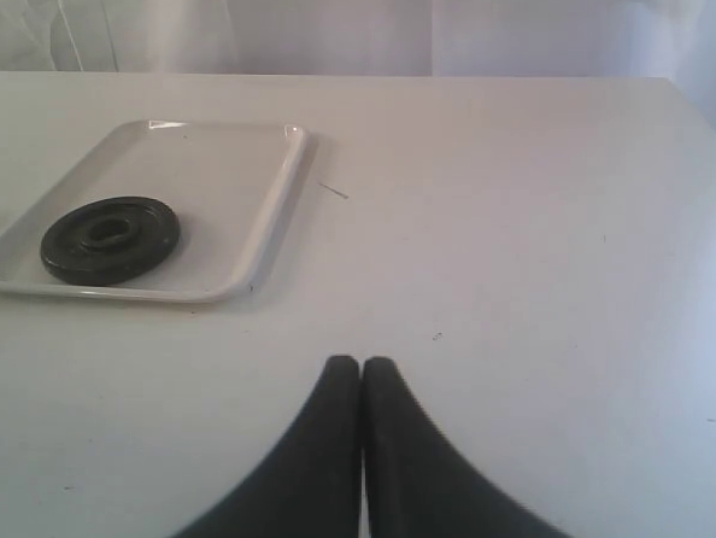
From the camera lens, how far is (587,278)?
0.37 meters

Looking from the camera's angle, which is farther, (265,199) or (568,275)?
(265,199)

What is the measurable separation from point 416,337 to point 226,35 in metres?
0.48

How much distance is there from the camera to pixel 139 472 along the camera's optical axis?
10.77 inches

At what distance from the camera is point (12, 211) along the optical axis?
1.461ft

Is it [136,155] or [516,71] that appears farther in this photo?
[516,71]

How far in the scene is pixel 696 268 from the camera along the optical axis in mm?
380

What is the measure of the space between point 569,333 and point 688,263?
0.11 m

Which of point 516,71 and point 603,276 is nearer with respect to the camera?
point 603,276

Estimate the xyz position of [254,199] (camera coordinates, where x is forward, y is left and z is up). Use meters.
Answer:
(0.450, 0.079, 0.053)

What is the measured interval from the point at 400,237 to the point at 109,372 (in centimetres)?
20.0

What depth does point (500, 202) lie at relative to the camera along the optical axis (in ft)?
1.45

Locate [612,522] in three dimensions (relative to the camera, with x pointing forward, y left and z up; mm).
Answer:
(252, -104, -103)

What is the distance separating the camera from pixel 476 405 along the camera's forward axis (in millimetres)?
298

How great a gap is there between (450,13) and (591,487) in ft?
1.64

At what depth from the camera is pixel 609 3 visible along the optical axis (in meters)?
0.58

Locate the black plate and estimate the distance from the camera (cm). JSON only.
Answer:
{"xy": [110, 241], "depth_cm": 38.5}

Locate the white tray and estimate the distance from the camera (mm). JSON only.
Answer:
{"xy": [210, 177], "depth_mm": 478}

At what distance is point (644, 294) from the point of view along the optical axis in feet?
1.18
